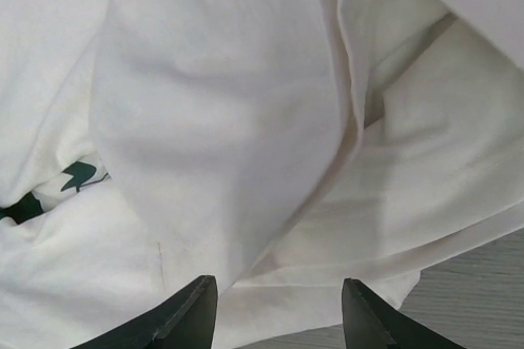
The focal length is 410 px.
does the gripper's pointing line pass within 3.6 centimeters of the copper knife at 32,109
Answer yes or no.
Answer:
Not in this picture.
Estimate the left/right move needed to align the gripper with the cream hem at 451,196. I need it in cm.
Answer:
Right: 7.9 centimeters.
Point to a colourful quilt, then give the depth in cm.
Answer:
No colourful quilt in view.
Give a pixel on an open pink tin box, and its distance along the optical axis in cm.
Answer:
No open pink tin box visible.
